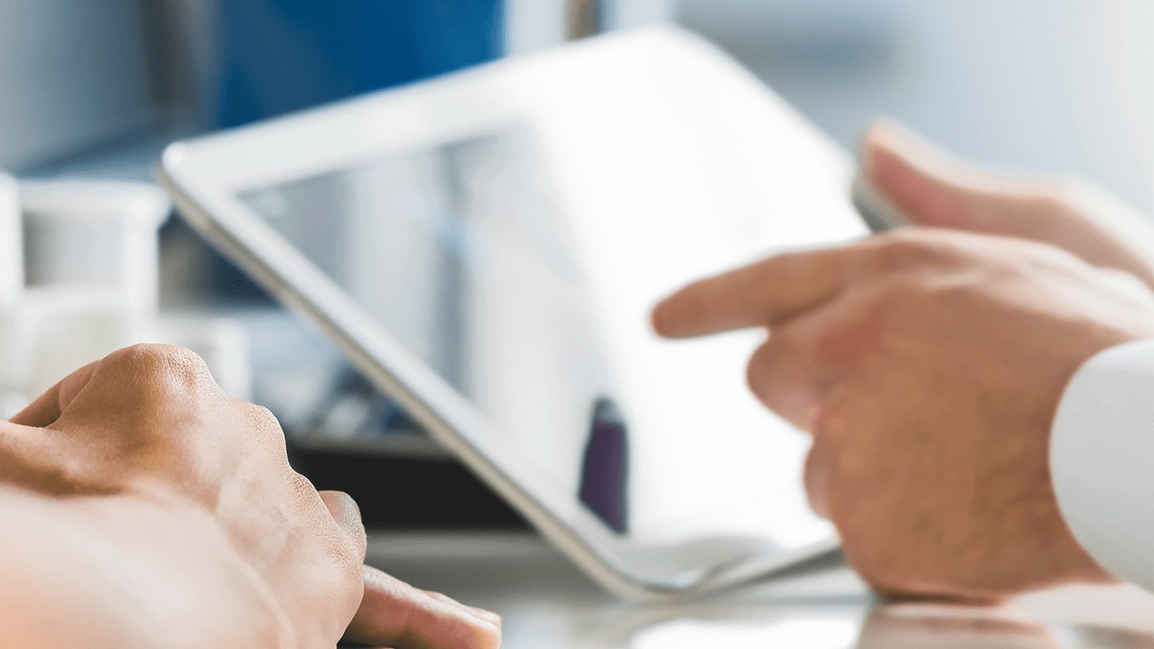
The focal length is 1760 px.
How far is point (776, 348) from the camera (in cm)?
49.9
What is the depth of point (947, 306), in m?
0.474
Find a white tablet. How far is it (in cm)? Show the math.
Location: (555, 283)
Opposite edges: (289, 116), (835, 544)
Apparent size = √((835 - 289)² + (544 - 116)²) = 694 px
Physical size ≈ 22.0 cm
Distance = focal length · physical size / apparent size = 1760 · 22.0 / 694 = 55.8 cm
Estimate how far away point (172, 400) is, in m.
0.290
